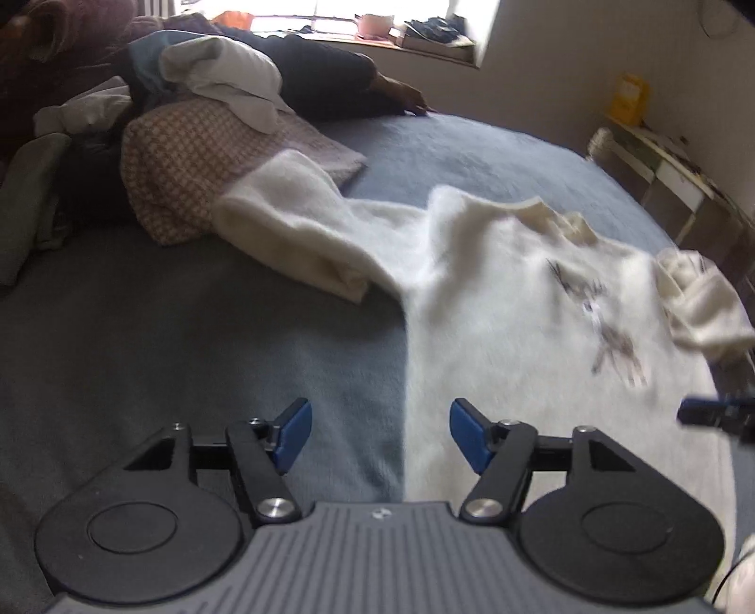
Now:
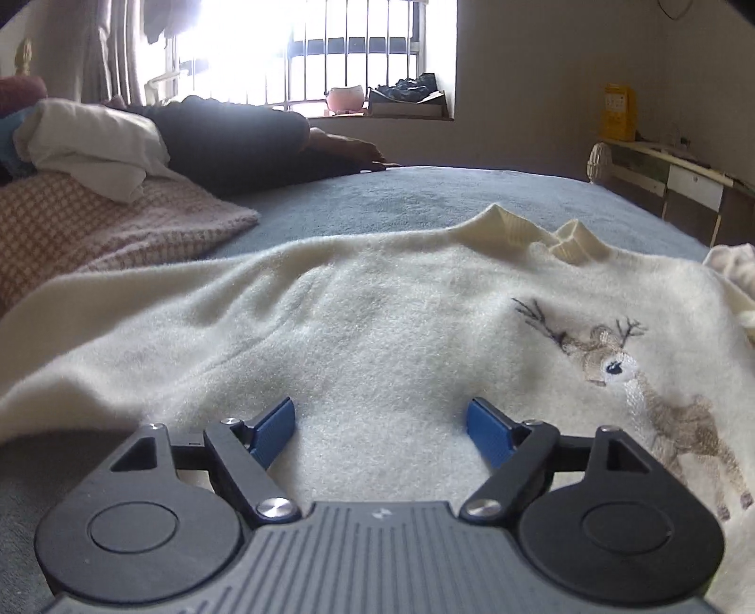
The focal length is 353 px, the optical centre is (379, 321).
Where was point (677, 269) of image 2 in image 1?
[637, 258]
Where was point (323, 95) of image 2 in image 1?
[354, 16]
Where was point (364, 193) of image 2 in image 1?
[429, 147]
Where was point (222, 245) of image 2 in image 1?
[350, 185]
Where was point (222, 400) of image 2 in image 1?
[436, 294]
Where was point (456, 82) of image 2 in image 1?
[488, 35]
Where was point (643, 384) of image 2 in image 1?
[601, 317]
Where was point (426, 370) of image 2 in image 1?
[514, 290]
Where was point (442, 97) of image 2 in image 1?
[472, 45]
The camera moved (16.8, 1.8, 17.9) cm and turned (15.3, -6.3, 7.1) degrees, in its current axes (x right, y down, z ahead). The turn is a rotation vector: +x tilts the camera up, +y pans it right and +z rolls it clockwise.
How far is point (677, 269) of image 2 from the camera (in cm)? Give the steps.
In image 1: (637, 258)
Lens distortion: too large to triangulate
Depth by eye ≈ 26.6 cm
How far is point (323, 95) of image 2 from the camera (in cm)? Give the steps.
In image 1: (354, 16)
Lens distortion: too large to triangulate
Depth by eye ≈ 190.9 cm
